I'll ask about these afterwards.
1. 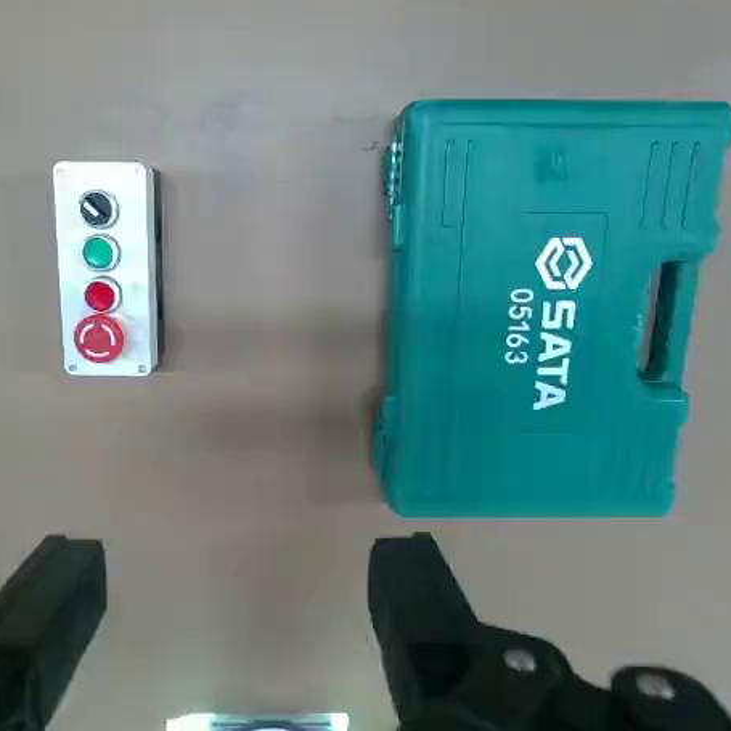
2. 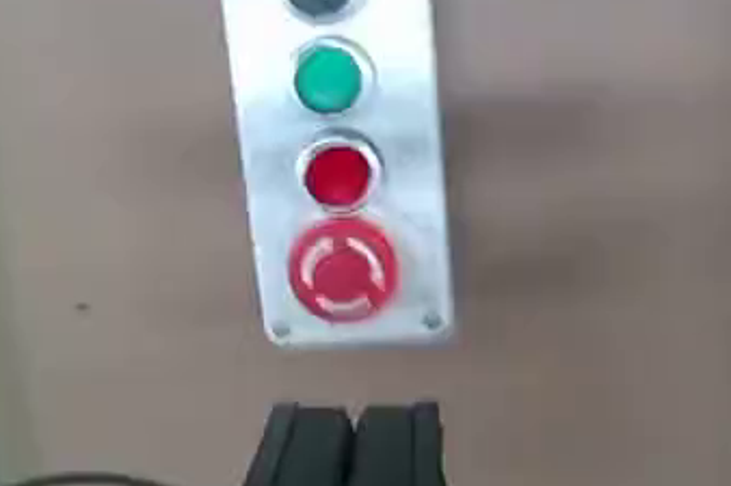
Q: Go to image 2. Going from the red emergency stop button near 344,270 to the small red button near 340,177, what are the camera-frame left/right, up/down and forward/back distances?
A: 1 millimetre to the left, 32 millimetres up, 1 millimetre back
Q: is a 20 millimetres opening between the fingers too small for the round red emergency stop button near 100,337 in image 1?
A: yep
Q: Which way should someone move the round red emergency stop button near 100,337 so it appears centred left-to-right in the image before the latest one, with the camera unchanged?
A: right
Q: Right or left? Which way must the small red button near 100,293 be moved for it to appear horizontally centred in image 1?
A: right
